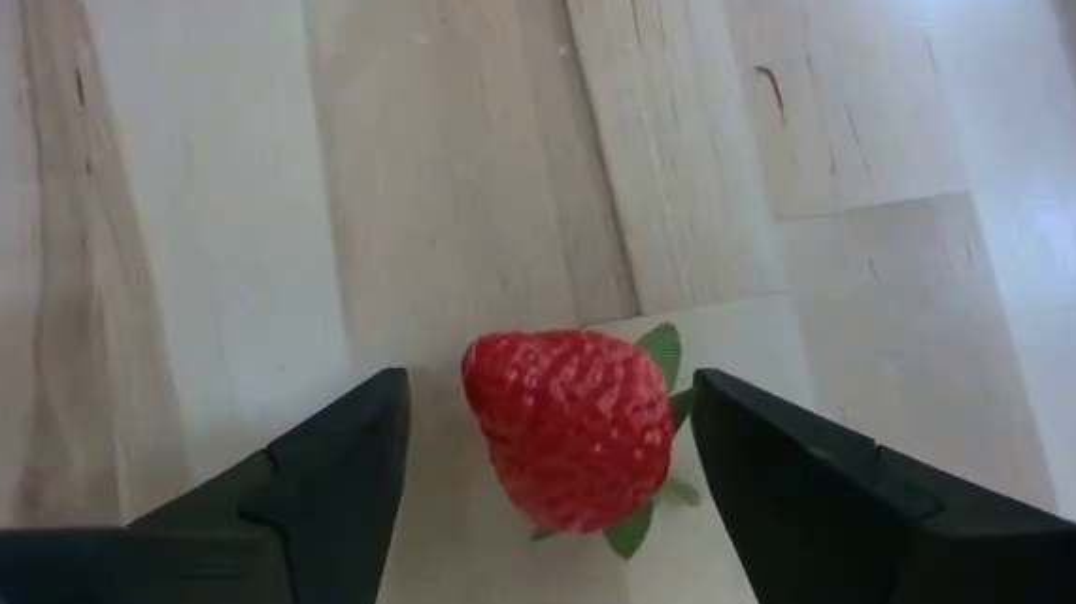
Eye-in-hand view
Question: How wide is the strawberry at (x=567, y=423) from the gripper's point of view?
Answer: The strawberry at (x=567, y=423): about 0.03 m.

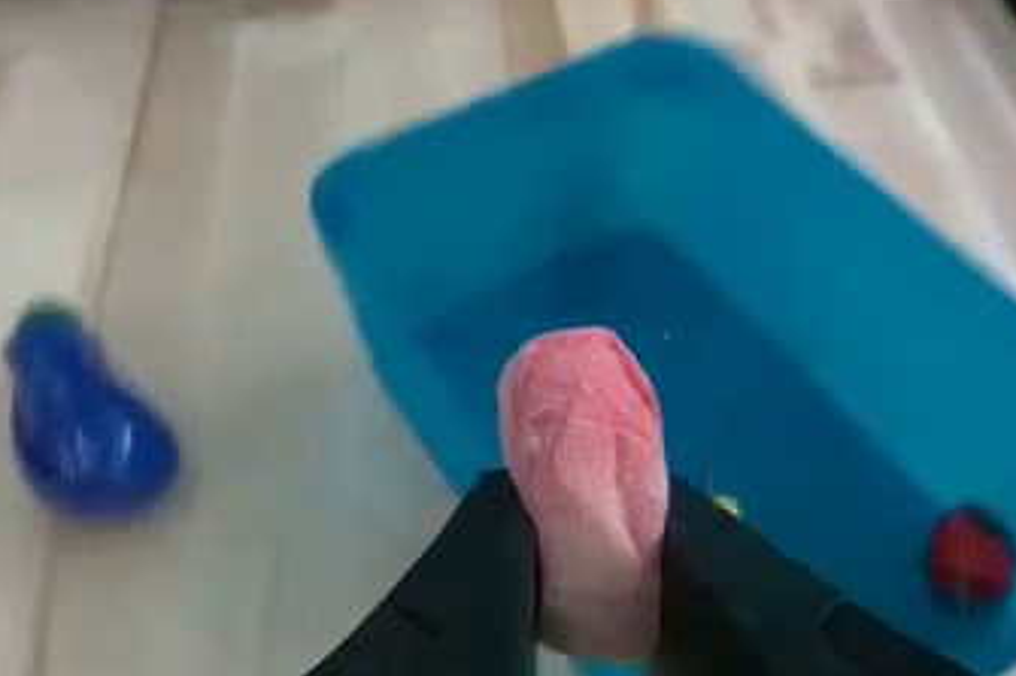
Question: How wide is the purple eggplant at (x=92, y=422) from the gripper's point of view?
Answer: The purple eggplant at (x=92, y=422): about 0.03 m.

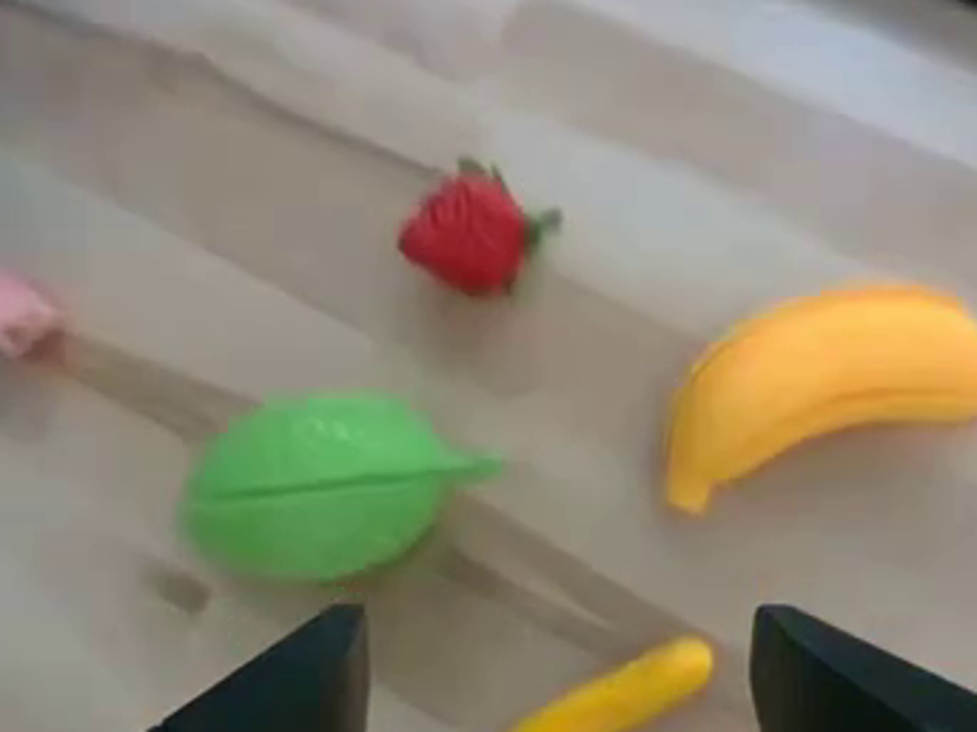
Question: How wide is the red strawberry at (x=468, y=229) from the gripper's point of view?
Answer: The red strawberry at (x=468, y=229): about 0.03 m.

